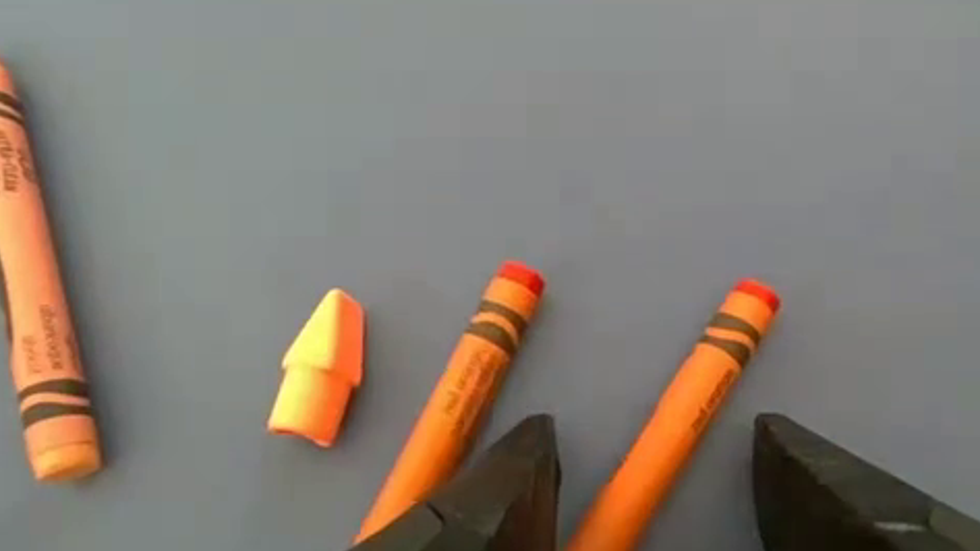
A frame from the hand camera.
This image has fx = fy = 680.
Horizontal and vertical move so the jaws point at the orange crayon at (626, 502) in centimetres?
0.5 left; 0.3 down

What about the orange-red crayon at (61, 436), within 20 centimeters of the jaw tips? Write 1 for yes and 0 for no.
1

